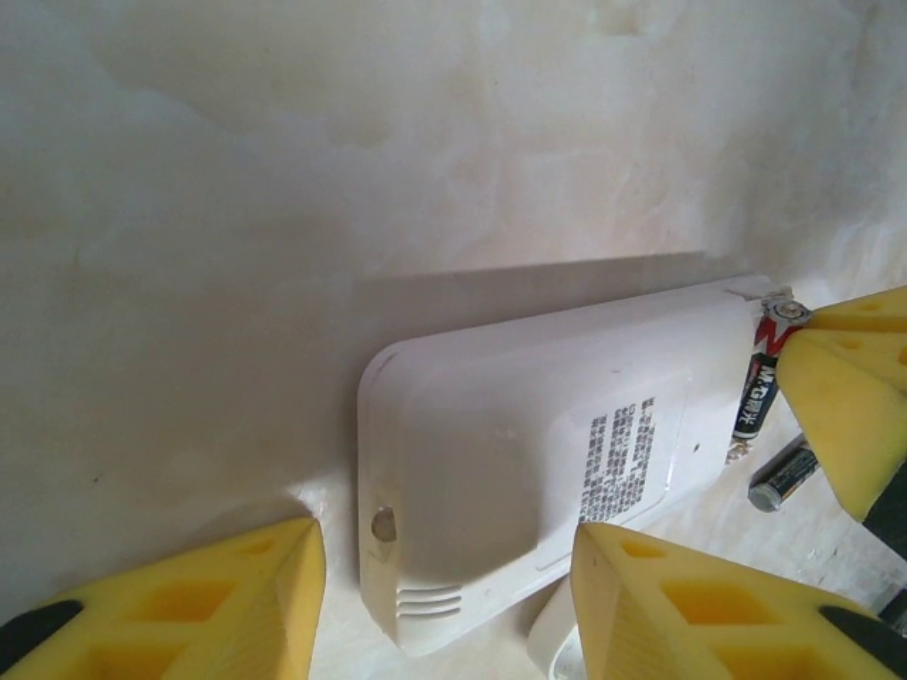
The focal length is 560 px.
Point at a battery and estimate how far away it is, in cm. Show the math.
Pixel: (785, 315)
Endpoints: (733, 435), (791, 299)
Span in pixels = sqrt((791 - 733)^2 + (435 - 299)^2) = 148 px
Real span ≈ 3.8 cm
Distance = focal length * real span / span in pixels = 560 * 3.8 / 148 = 14.4 cm
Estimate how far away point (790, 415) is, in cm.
20.2
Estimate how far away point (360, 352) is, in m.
0.088
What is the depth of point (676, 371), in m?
0.109
